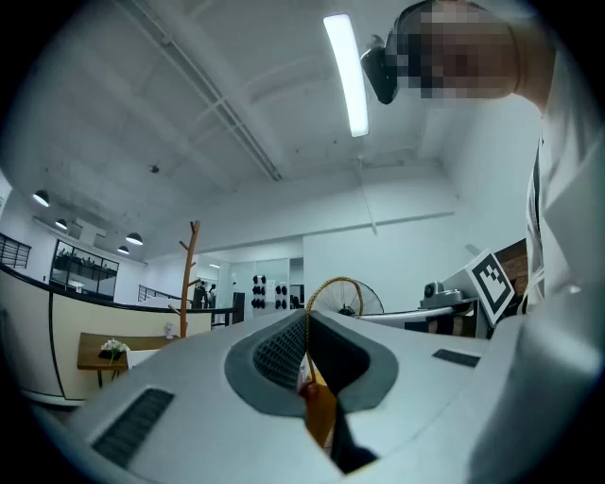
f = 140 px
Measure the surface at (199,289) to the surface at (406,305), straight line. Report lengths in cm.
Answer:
393 cm
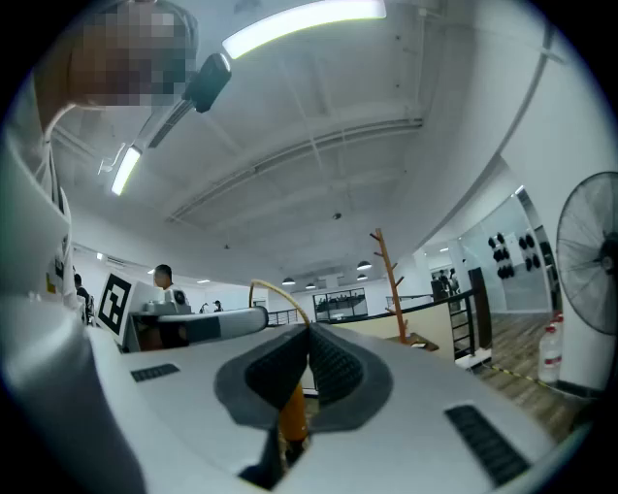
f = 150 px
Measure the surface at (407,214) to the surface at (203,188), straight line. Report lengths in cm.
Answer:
460 cm
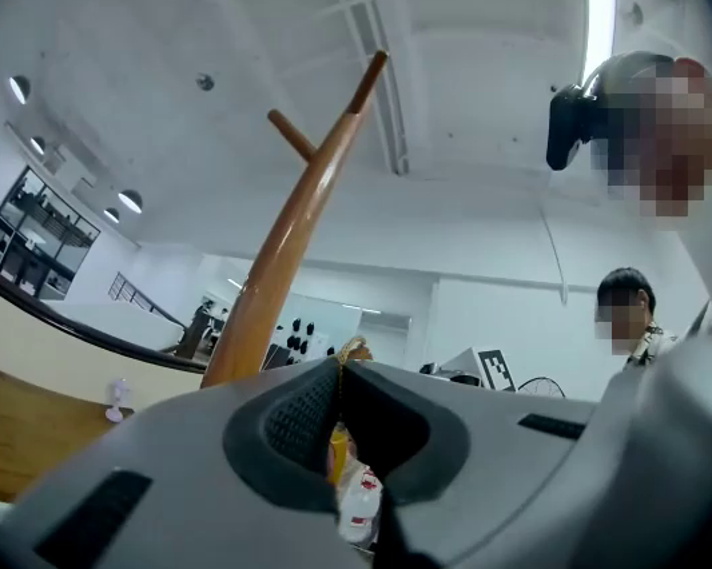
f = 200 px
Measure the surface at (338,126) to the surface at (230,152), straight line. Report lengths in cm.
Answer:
361 cm
